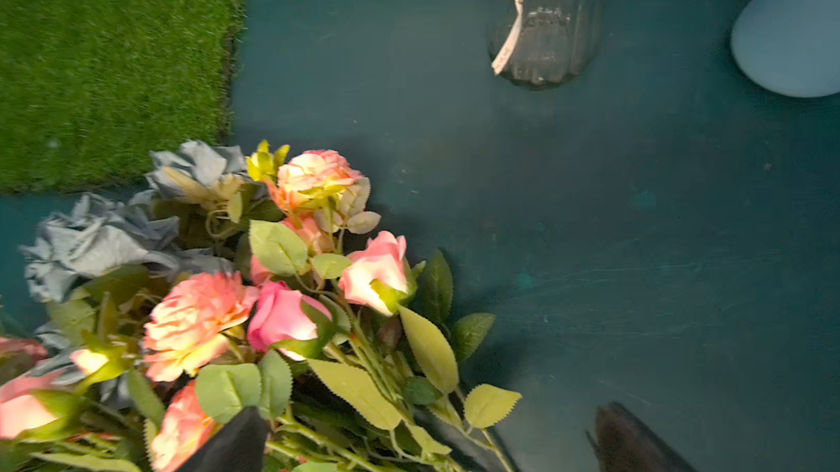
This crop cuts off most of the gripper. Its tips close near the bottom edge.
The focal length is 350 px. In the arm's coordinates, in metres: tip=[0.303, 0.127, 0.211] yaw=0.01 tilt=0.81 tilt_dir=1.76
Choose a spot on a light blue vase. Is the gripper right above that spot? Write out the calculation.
Light blue vase: at (834, 15)
Where the gripper would land: (474, 390)
Gap right in the image ≈ 0.243 m
Gap up in the image ≈ 0.217 m
Image right, in the arm's axes = (cos(yaw), sin(yaw)) = (cos(0.01), sin(0.01)) = (1.000, 0.010)
Image up, in the arm's axes = (-sin(yaw), cos(yaw)) = (-0.010, 1.000)
Move = gap right × image right + gap up × image up = 0.243 × (1.000, 0.010) + 0.217 × (-0.010, 1.000) = (0.241, 0.219) m
Goal = tip + move = (0.303, 0.127) + (0.241, 0.219) = (0.544, 0.346) m
Length of the move = √(0.241² + 0.219²) = 0.326 m
Lined up (within 0.02 m)? 0.326 ≥ 0.02, so no
